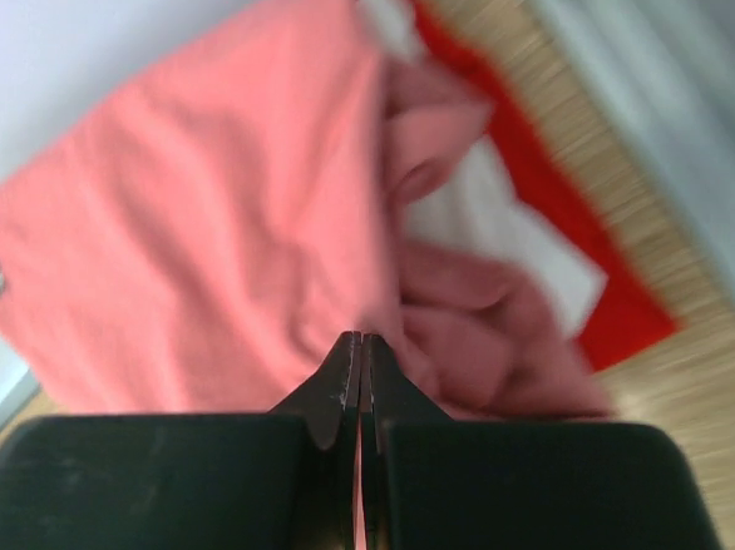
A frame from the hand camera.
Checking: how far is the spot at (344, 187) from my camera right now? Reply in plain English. Along the camera's viewing axis, the spot at (344, 187) is 158 mm out.
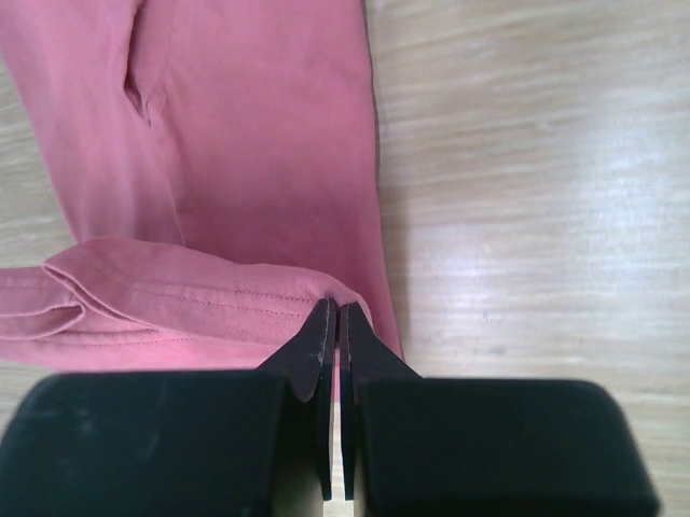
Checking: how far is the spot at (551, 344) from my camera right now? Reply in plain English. Along the camera's viewing axis, the spot at (551, 344) is 235 mm out.
